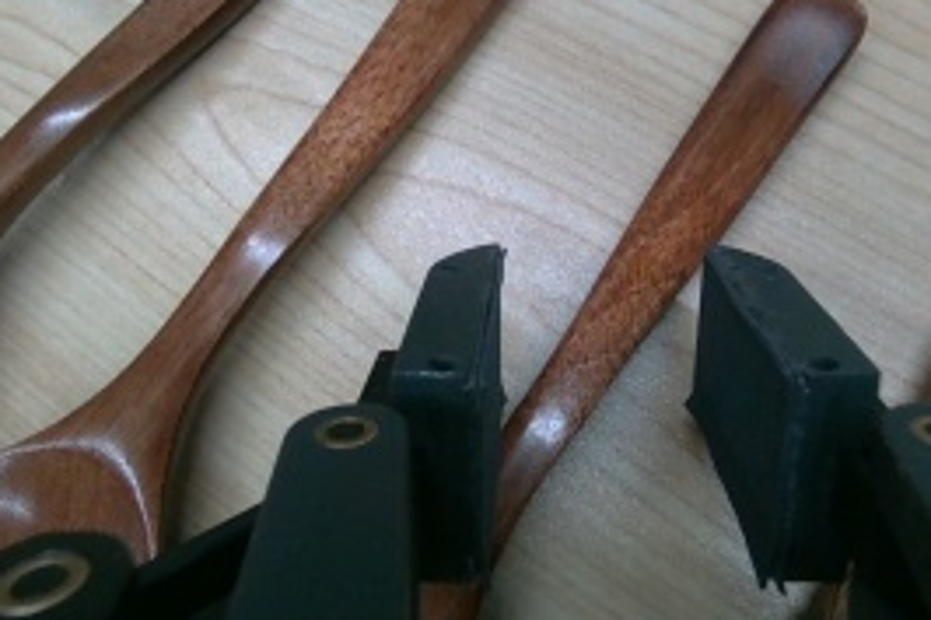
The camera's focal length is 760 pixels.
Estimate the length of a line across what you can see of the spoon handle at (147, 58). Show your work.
Physical size ≈ 1.1 cm
Opposite edges: (116, 27), (166, 77)
Apparent size = √((166 − 116)² + (77 − 27)²) = 71 px
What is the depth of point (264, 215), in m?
0.115
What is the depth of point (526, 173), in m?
0.125
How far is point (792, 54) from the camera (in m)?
0.125
